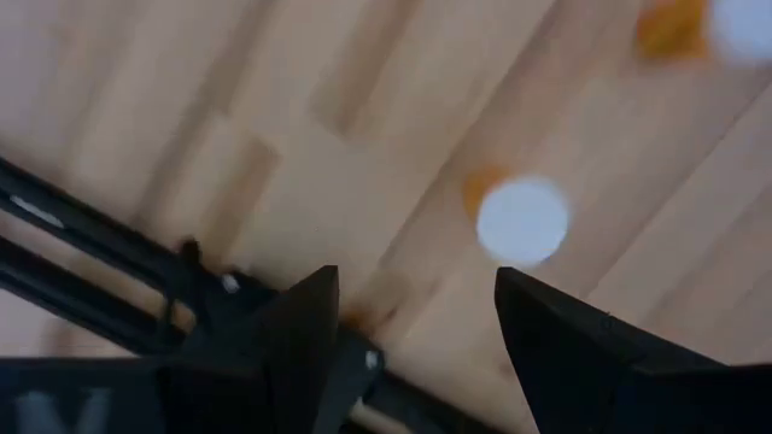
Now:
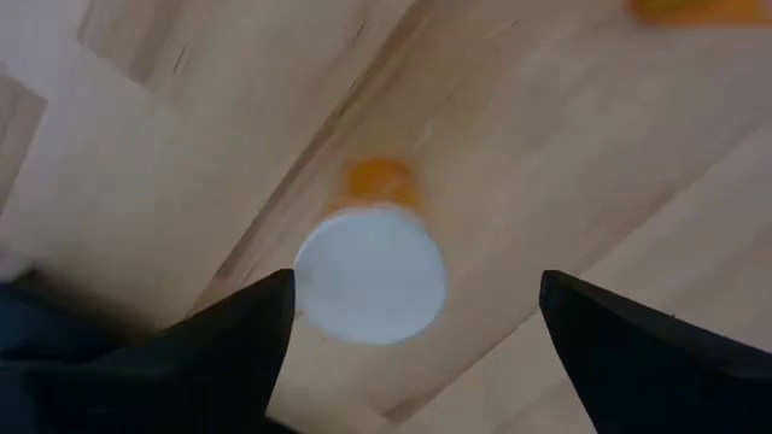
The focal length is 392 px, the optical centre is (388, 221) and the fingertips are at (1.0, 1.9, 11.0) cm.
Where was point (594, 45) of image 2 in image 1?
[621, 81]
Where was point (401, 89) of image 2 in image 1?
[505, 121]
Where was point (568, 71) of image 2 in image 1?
[607, 100]
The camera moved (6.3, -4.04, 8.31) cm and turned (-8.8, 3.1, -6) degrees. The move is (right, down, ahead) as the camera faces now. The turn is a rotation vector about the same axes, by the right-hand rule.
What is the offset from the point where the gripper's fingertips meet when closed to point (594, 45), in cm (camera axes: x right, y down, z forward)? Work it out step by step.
Match in image 1: (621, 81)
Lens distortion: small, but the parallax is too slight for a reliable depth
Depth ≈ 14.7 cm
Right of the camera = (x − centre x) × depth ÷ focal length = (594 − 388) × 14.7 ÷ 392 = 7.7 cm
Down from the camera = (y − centre y) × depth ÷ focal length = (45 − 221) × 14.7 ÷ 392 = -6.6 cm
Offset = (right, down, depth) − fingertips = (7.7, -6.6, 14.7) − (1.0, 1.9, 11.0) = (6.7, -8.5, 3.7) cm
Between the fingers? no
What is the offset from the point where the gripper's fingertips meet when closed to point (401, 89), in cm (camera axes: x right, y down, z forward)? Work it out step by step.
Match in image 1: (505, 121)
Lens distortion: small
Without the rotation = (505, 121) rotated by (8.8, -3.1, 6) degrees = (501, 68)
Shift in x = 501 − 401 = 100 px
Pixels from centre = 501 − 388 = 113 px
Depth = (focal length × move right − pixels from centre × move ahead) ÷ shift = (392 × 6.3 − 113 × 8.31) ÷ 100 = (2469.6 − 939.03) ÷ 100 = 1530.57 ÷ 100 = 15.3 cm
Right of the camera = (x − centre x) × depth ÷ focal length = (401 − 388) × 15.3 ÷ 392 = 0.5 cm
Down from the camera = (y − centre y) × depth ÷ focal length = (89 − 221) × 15.3 ÷ 392 = -5.2 cm
Offset = (right, down, depth) − fingertips = (0.5, -5.2, 15.3) − (1.0, 1.9, 11.0) = (-0.5, -7.1, 4.3) cm
Between the fingers? no
